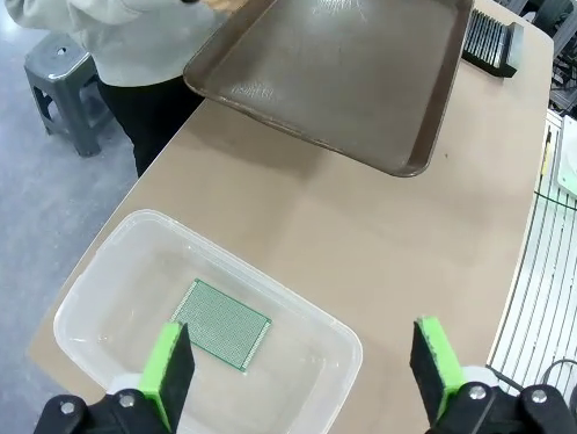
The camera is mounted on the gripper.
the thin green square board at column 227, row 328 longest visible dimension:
11.7cm
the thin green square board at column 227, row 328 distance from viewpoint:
52.7cm
